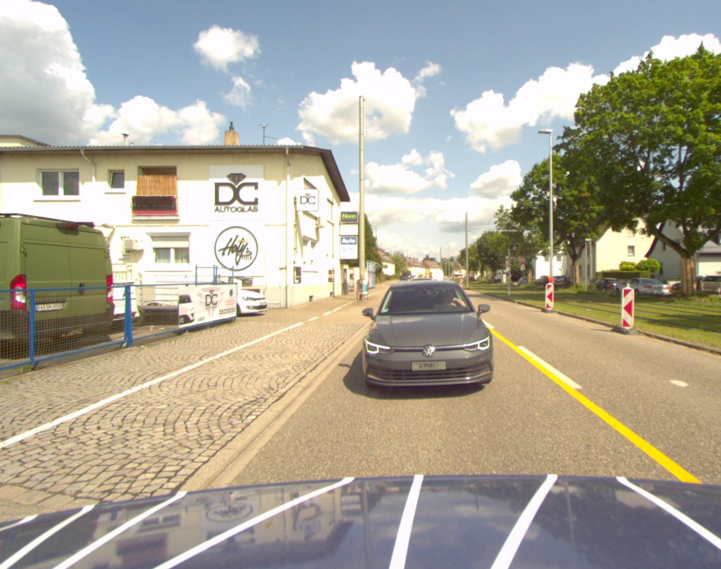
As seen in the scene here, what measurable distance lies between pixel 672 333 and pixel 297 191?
51.7 feet

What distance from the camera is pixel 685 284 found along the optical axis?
2027 cm

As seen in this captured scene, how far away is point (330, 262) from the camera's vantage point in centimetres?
2577

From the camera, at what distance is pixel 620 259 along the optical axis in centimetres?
5413

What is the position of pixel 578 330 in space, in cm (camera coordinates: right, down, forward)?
(643, 136, 1076)

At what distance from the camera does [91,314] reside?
26.3ft

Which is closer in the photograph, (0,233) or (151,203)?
(0,233)

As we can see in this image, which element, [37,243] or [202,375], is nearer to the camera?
[202,375]

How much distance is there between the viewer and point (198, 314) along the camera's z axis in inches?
444

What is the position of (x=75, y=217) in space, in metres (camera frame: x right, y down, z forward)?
(-12.60, -3.04, 20.07)

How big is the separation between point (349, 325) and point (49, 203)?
15937 millimetres

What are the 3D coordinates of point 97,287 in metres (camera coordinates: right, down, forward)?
(-5.38, 0.04, 9.25)

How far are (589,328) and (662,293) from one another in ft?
60.3

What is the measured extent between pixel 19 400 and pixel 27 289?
2686 mm

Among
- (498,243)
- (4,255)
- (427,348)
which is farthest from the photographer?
(498,243)

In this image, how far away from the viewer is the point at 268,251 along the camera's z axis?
18749 millimetres

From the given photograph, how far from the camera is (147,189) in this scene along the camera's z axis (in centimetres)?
1928

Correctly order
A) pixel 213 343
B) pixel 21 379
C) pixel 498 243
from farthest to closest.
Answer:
pixel 498 243 > pixel 213 343 > pixel 21 379

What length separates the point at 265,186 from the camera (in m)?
18.7

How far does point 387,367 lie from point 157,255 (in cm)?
1825

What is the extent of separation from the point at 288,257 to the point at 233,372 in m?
11.7

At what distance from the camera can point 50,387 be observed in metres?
6.60

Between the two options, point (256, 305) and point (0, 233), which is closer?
point (0, 233)
